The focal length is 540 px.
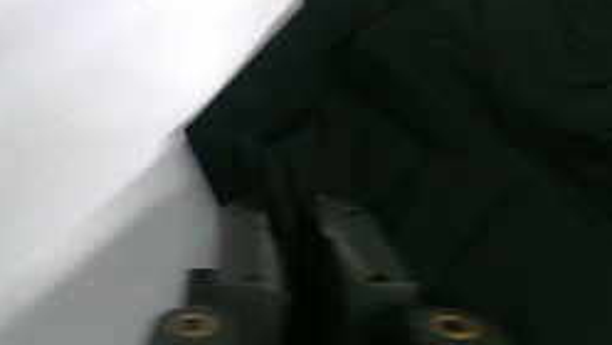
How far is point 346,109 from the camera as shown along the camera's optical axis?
0.172 metres

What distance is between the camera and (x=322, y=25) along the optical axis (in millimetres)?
179

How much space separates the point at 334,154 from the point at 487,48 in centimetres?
8.1

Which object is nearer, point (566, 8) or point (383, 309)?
point (383, 309)

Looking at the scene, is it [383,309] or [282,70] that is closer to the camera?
[383,309]

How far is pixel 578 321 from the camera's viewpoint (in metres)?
0.169

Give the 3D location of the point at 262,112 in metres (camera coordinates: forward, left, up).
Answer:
(0.156, 0.013, 0.017)

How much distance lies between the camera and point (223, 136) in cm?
15.2

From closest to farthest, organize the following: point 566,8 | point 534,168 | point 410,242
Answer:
point 410,242 < point 534,168 < point 566,8

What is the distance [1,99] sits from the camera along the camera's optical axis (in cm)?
12.7

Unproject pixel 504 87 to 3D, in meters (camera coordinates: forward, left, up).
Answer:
(0.199, -0.068, 0.029)

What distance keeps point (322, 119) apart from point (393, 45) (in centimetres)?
4.2

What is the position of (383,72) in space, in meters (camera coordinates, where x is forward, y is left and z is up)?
(0.183, -0.025, 0.033)

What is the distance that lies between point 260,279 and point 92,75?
91mm

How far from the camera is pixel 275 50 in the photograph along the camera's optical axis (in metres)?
0.171

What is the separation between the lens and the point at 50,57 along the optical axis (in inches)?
5.39

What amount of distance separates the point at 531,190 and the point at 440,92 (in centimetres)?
4.4

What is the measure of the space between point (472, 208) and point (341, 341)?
106 millimetres

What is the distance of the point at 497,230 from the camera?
173 mm

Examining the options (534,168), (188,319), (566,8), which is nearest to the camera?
(188,319)

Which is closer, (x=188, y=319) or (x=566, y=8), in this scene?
(x=188, y=319)

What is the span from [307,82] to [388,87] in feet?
0.096

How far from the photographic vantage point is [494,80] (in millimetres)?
199
